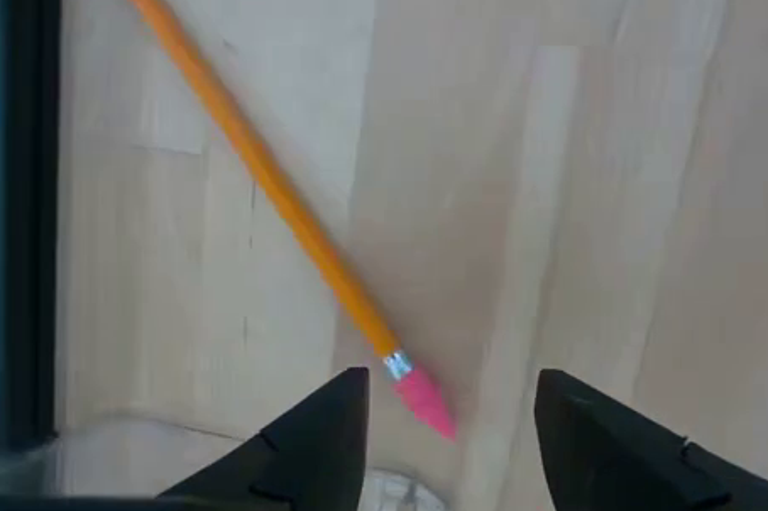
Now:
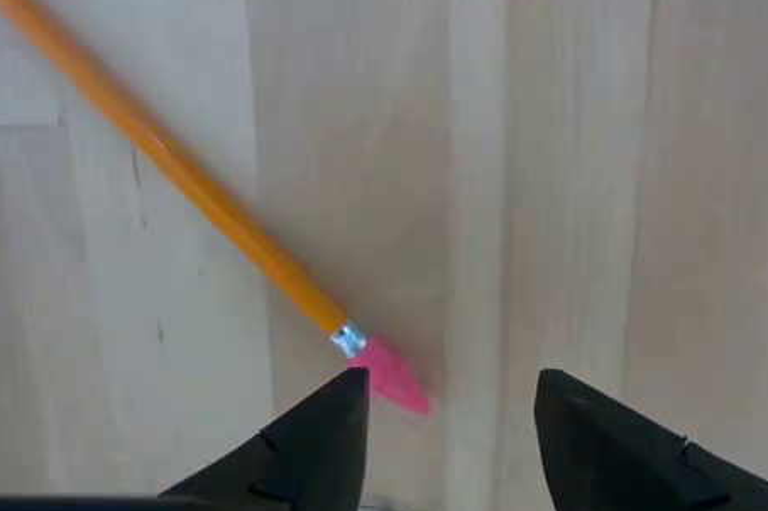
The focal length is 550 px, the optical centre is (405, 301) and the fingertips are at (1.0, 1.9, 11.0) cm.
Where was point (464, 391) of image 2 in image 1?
[488, 422]
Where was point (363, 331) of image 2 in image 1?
[410, 359]
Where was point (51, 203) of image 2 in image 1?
[183, 216]
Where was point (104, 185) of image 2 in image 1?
[226, 206]
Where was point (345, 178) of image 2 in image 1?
[418, 229]
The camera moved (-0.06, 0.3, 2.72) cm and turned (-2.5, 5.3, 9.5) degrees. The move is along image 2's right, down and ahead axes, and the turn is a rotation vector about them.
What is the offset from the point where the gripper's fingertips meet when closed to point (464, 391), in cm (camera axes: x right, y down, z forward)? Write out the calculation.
In image 1: (488, 422)
Lens distortion: small, but the point shifts too little to triangulate reliably
Depth by eye ≈ 14.7 cm
Right of the camera = (x - centre x) × depth / focal length = (464 - 405) × 14.7 / 550 = 1.6 cm
Down from the camera = (y - centre y) × depth / focal length = (391 - 301) × 14.7 / 550 = 2.4 cm
From the fingertips = (right, down, depth) - fingertips = (1.6, 2.4, 14.7) - (1.0, 1.9, 11.0) = (0.6, 0.5, 3.7) cm
Between the fingers? no
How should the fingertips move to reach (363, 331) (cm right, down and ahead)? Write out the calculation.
In image 1: (410, 359)
Lens distortion: small
Corrected for the turn = (410, 359) rotated by (2.5, -5.3, -9.5) degrees = (367, 338)
Parallax in y = 338 - 331 = 7 px, too small to triangulate
Depth by eye ≈ 14.3 cm
Right of the camera = (x - centre x) × depth / focal length = (363 - 405) × 14.3 / 550 = -1.1 cm
Down from the camera = (y - centre y) × depth / focal length = (331 - 301) × 14.3 / 550 = 0.8 cm
From the fingertips = (right, down, depth) - fingertips = (-1.1, 0.8, 14.3) - (1.0, 1.9, 11.0) = (-2.1, -1.1, 3.3) cm
Between the fingers? no
